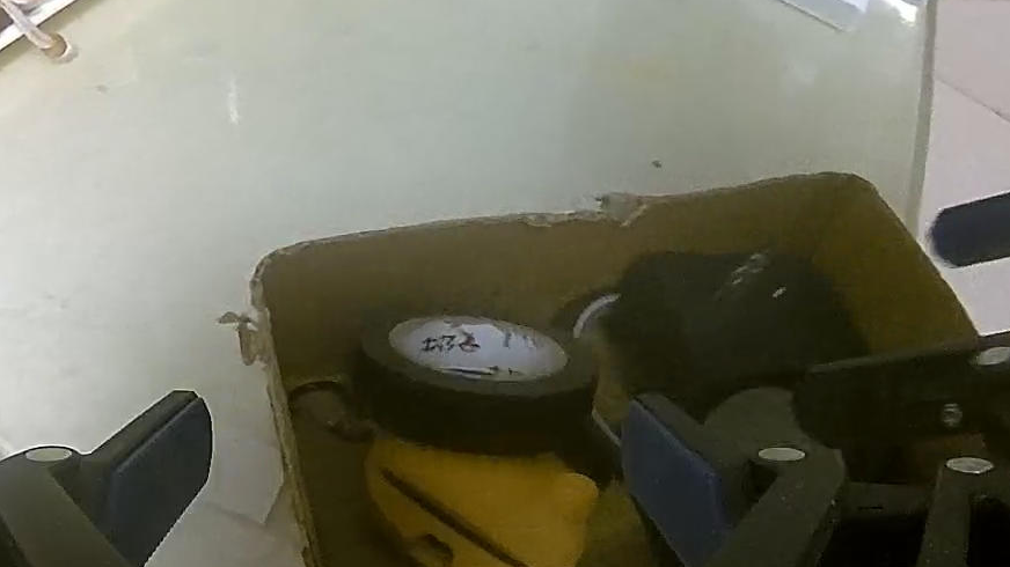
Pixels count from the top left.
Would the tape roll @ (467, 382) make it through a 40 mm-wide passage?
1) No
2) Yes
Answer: 1)
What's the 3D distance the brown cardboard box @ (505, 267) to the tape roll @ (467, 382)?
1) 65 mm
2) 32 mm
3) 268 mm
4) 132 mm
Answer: 1)
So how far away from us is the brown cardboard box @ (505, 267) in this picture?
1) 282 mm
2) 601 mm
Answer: 1)
